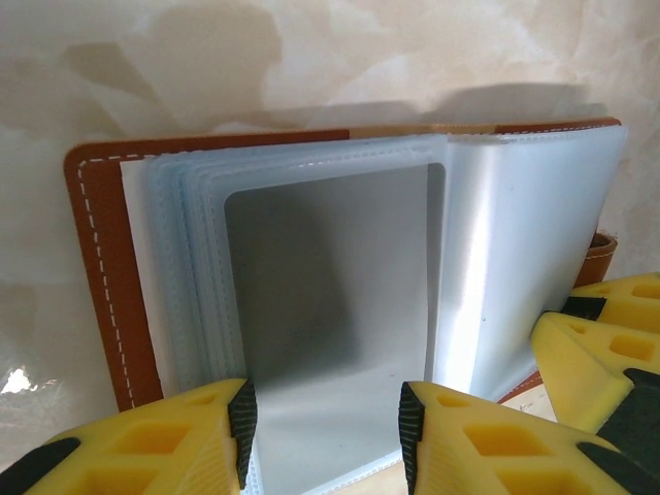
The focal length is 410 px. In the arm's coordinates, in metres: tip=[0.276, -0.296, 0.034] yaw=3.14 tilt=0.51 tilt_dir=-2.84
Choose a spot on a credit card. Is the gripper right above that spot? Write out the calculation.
Credit card: pixel (330, 299)
Where the gripper would land: (309, 378)
Error right in the picture: about 0.006 m
Error up in the picture: about 0.020 m
Picture right, in the arm's axes = (cos(yaw), sin(yaw)) = (cos(3.14), sin(3.14)) = (-1.000, 0.002)
Picture up, in the arm's axes = (-sin(yaw), cos(yaw)) = (-0.002, -1.000)
Move = error right * picture right + error up * picture up = 0.006 * (-1.000, 0.002) + 0.020 * (-0.002, -1.000) = (-0.006, -0.020) m
Goal = tip + move = (0.276, -0.296) + (-0.006, -0.020) = (0.270, -0.316) m
Distance to move = sqrt((-0.006)^2 + (-0.020)^2) = 0.021 m
Lined up (within 0.02 m)? 0.021 >= 0.02, so no
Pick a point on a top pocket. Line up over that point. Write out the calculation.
Top pocket: pixel (438, 258)
Where the gripper would land: (309, 378)
Error right in the picture: about 0.038 m
Error up in the picture: about 0.026 m
Picture right, in the arm's axes = (cos(yaw), sin(yaw)) = (cos(3.14), sin(3.14)) = (-1.000, 0.002)
Picture up, in the arm's axes = (-sin(yaw), cos(yaw)) = (-0.002, -1.000)
Move = error right * picture right + error up * picture up = 0.038 * (-1.000, 0.002) + 0.026 * (-0.002, -1.000) = (-0.038, -0.026) m
Goal = tip + move = (0.276, -0.296) + (-0.038, -0.026) = (0.238, -0.322) m
Distance to move = sqrt((-0.038)^2 + (-0.026)^2) = 0.046 m
Lined up to begin with (within 0.02 m)? 0.046 >= 0.02, so no
